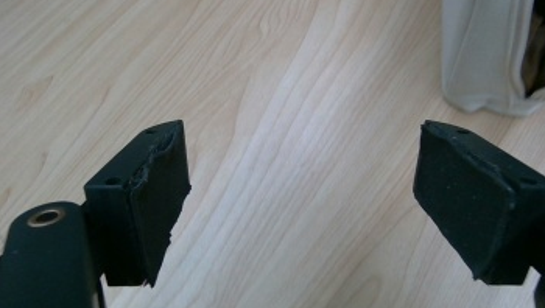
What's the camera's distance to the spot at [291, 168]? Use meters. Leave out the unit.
0.192
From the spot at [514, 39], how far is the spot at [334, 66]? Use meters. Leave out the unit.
0.104
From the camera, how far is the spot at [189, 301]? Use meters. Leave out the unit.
0.173
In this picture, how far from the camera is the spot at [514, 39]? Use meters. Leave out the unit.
0.128
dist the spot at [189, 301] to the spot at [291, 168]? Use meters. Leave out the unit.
0.087
